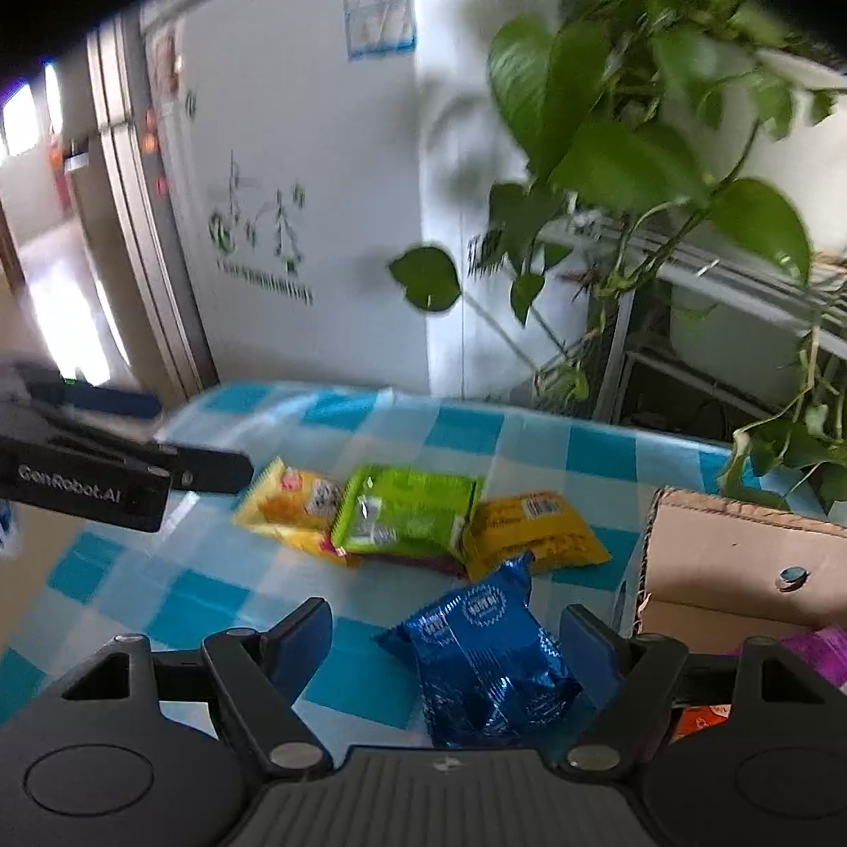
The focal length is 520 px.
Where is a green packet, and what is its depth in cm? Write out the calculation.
Location: (394, 511)
Endpoints: (342, 505), (467, 522)
Span in pixels = sqrt((467 - 342)^2 + (522 - 505)^2) = 126 px
Real span: about 7.5 cm
Distance = focal length * real span / span in pixels = 520 * 7.5 / 126 = 31.0 cm
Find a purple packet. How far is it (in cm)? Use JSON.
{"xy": [829, 652], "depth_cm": 17.7}
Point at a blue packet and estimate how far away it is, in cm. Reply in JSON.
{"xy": [494, 676], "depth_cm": 20.4}
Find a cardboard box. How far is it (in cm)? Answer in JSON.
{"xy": [710, 564], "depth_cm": 23.7}
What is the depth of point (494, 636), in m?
0.210
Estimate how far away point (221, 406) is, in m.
0.440
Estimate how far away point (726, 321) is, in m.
0.484
